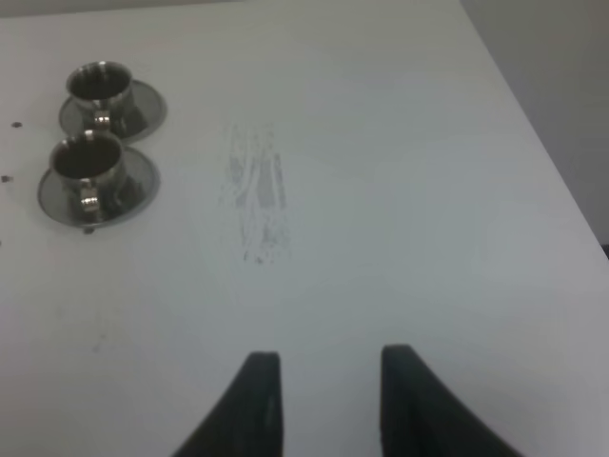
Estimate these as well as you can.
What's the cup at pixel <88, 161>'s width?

Close to 48 mm.

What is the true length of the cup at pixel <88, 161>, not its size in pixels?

It's about 67 mm long.

